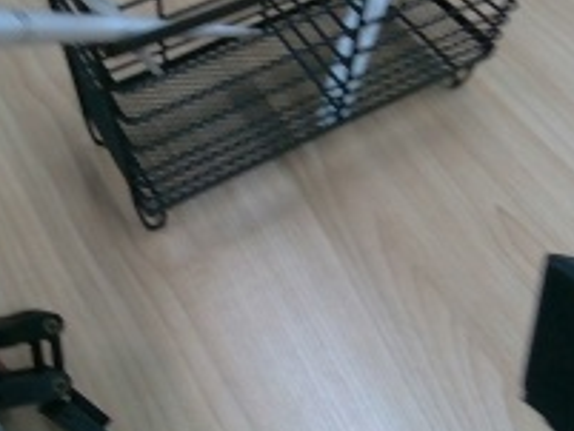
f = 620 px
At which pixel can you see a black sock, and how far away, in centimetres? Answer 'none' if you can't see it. none
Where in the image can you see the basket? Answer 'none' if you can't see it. <281, 61>
